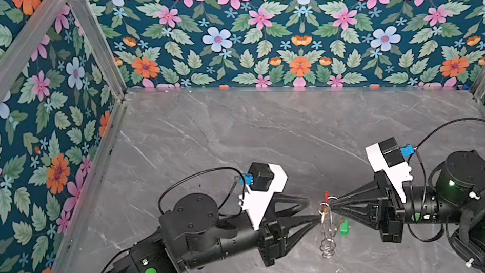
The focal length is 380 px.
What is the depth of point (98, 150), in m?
1.145
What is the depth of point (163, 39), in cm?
111.1
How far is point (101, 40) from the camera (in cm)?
110.5
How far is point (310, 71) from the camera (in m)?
1.218
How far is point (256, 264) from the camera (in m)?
0.880
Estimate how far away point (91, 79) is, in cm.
112.3
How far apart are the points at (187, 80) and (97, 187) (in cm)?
42.9
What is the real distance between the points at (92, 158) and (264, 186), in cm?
80.8
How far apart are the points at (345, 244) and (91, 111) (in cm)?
81.5
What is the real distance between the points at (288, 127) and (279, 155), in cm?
10.6
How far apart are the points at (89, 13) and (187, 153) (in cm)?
47.0
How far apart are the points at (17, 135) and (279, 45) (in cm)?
70.6
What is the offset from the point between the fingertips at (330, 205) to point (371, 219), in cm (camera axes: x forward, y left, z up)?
-1.4, -6.1, -1.9
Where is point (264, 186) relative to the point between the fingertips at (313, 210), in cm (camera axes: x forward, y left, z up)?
-7.9, 7.5, 5.1
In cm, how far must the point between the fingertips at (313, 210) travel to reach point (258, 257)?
36.1
